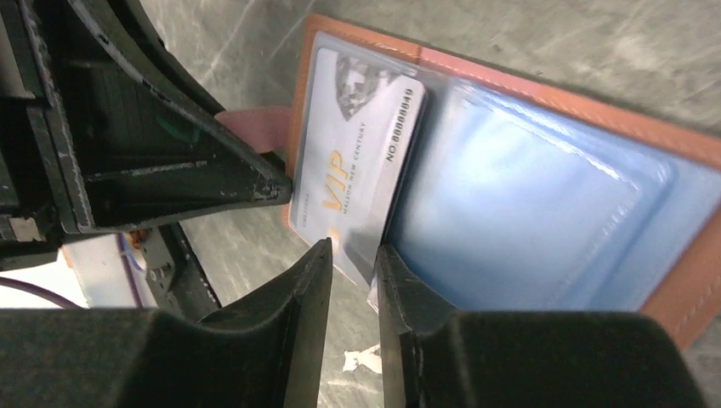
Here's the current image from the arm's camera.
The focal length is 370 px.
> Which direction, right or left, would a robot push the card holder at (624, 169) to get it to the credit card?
left
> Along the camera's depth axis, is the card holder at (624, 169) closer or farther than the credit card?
closer
